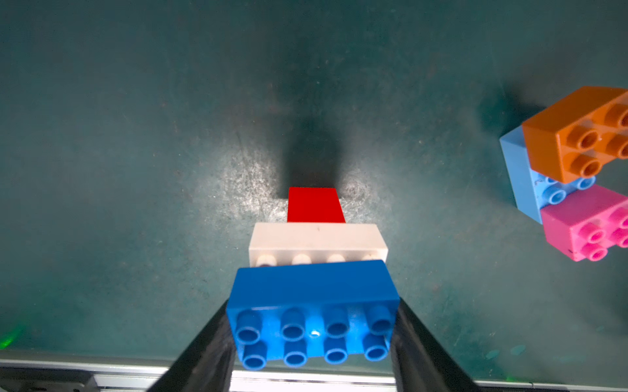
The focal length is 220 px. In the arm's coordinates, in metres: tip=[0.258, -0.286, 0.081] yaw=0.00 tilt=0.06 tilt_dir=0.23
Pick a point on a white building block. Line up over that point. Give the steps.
White building block: pixel (316, 240)
Going straight down, the gripper lands at: (312, 315)
Error right in the picture ~ 0.003 m
Error up in the picture ~ 0.024 m
Picture right, in the arm's axes = (cos(yaw), sin(yaw)) = (cos(0.00), sin(0.00)) = (1.000, 0.000)
Picture up, in the arm's axes = (-sin(yaw), cos(yaw)) = (0.000, 1.000)
Move = error right * picture right + error up * picture up = 0.003 * (1.000, 0.000) + 0.024 * (0.000, 1.000) = (0.003, 0.024) m
New position = tip + move = (0.258, -0.286) + (0.003, 0.024) = (0.261, -0.262) m
Distance to move = sqrt(0.003**2 + 0.024**2) = 0.024 m
Already lined up (within 0.02 m)? 0.024 >= 0.02, so no
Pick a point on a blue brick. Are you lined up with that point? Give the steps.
Blue brick: pixel (312, 288)
Going straight down, the gripper lands at: (312, 315)
Error right in the picture ~ 0.000 m
Error up in the picture ~ 0.023 m
Picture right, in the arm's axes = (cos(yaw), sin(yaw)) = (cos(0.00), sin(0.00)) = (1.000, 0.000)
Picture up, in the arm's axes = (-sin(yaw), cos(yaw)) = (0.000, 1.000)
Move = error right * picture right + error up * picture up = 0.000 * (1.000, 0.000) + 0.023 * (0.000, 1.000) = (0.000, 0.023) m
New position = tip + move = (0.258, -0.286) + (0.000, 0.023) = (0.258, -0.263) m
Distance to move = sqrt(0.000**2 + 0.023**2) = 0.023 m
Lined up (within 0.02 m)? 0.023 >= 0.02, so no
